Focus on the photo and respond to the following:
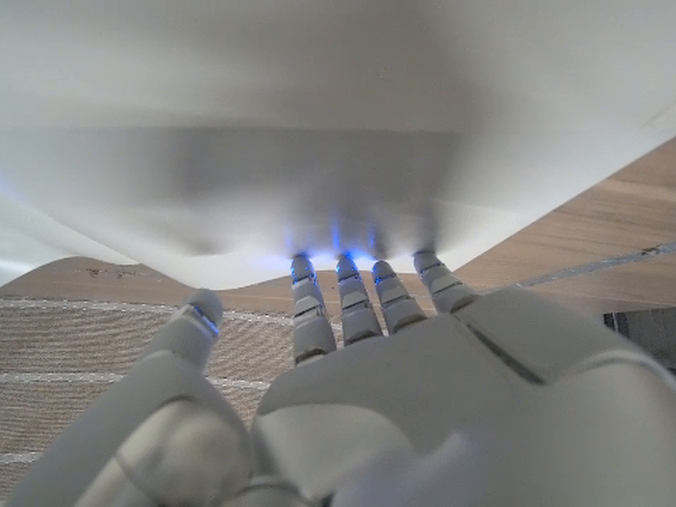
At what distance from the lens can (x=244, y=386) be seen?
1.871 ft

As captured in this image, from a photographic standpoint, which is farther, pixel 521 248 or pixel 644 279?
pixel 644 279

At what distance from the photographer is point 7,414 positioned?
50.0 centimetres

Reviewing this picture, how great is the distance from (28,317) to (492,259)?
0.705 m

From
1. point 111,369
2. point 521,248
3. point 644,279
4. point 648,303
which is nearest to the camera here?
point 521,248

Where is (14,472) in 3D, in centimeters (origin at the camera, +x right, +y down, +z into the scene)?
(-49.4, 30.9, 48.7)

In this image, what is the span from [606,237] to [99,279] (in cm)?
46.8

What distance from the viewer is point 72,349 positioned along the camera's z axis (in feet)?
1.753

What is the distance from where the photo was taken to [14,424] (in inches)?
19.67

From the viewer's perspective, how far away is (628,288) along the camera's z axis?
25.9 cm

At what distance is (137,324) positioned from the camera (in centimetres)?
56.0

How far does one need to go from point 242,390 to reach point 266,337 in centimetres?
9.5

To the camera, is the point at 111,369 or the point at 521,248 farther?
the point at 111,369

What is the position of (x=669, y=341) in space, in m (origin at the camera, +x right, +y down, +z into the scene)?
(1.437, 0.351, 1.332)

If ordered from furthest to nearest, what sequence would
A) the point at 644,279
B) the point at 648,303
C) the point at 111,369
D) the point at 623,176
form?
the point at 111,369, the point at 648,303, the point at 644,279, the point at 623,176

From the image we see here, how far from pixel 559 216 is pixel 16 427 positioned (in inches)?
29.54

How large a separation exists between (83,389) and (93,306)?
0.126m

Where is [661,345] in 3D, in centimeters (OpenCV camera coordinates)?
(142.9, 37.5, 135.9)

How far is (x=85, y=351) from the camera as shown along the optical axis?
537 millimetres

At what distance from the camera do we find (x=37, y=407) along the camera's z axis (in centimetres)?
50.9

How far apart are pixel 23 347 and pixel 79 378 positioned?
0.099 meters

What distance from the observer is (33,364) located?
52.1 cm

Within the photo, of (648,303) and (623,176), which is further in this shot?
(648,303)
